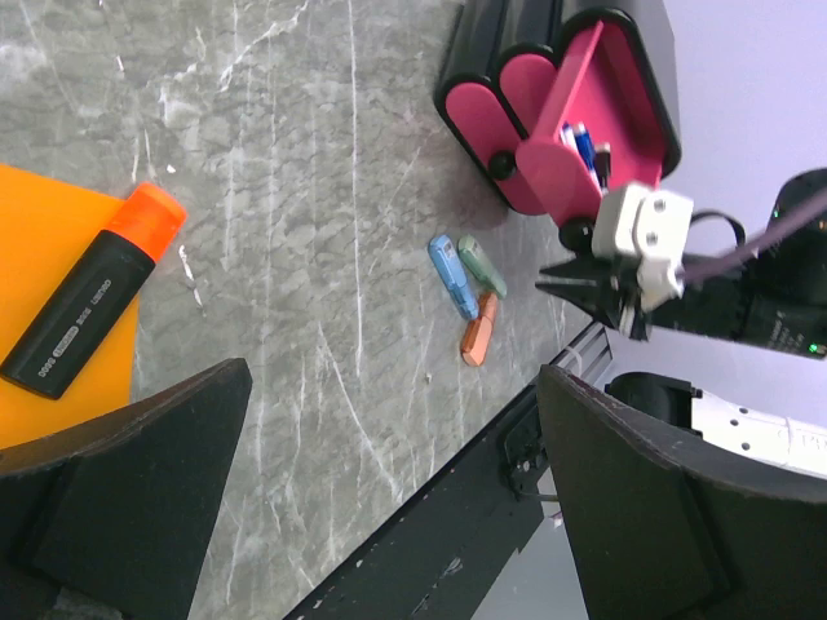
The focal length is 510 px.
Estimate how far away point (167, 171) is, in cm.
26.7
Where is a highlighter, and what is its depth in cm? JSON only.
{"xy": [96, 291], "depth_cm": 21.6}
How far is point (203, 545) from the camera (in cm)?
11.9
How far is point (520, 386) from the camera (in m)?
0.545
